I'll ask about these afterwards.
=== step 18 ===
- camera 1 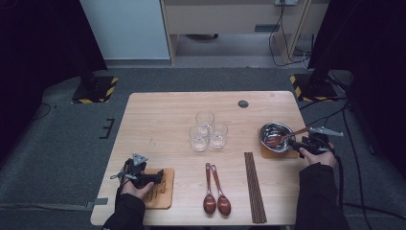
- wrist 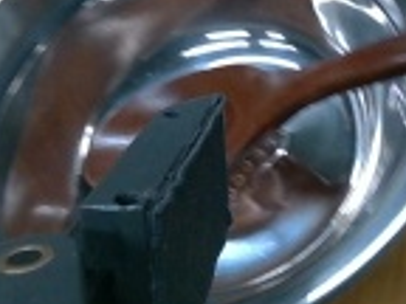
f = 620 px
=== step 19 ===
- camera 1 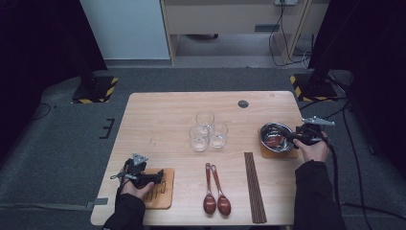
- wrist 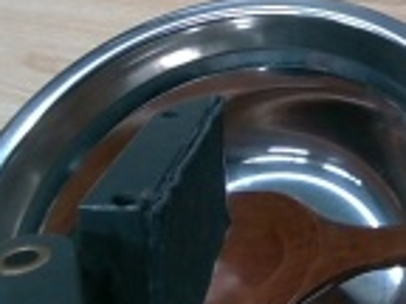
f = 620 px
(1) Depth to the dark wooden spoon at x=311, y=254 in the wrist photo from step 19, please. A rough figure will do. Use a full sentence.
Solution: The camera sees the dark wooden spoon at x=311, y=254 in the wrist photo from step 19 at a depth of 16 cm.
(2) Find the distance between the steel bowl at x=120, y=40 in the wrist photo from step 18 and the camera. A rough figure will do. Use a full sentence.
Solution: The distance between the camera and the steel bowl at x=120, y=40 in the wrist photo from step 18 comes out to 19 cm.
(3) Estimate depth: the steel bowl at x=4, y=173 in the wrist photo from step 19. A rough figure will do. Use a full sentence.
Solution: The camera is separated from the steel bowl at x=4, y=173 in the wrist photo from step 19 by 17 cm.
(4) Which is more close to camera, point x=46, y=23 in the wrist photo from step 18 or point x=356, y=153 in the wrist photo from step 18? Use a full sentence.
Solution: Comparing point x=46, y=23 in the wrist photo from step 18 and point x=356, y=153 in the wrist photo from step 18, the smaller distance from the camera belongs to point x=356, y=153 in the wrist photo from step 18.
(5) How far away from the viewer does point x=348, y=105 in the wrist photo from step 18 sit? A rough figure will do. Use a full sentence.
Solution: Point x=348, y=105 in the wrist photo from step 18 is at a depth of 17 cm.
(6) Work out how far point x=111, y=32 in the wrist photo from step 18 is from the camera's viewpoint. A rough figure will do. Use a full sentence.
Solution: Point x=111, y=32 in the wrist photo from step 18 appears at a camera distance of 19 cm.
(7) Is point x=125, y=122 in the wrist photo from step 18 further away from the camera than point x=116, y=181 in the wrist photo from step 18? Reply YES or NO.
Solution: YES.
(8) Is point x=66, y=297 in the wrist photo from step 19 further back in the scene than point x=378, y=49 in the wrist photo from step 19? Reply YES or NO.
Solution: NO.
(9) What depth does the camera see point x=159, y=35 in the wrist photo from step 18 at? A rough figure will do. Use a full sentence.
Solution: The distance between the lens and point x=159, y=35 in the wrist photo from step 18 is 19 cm.
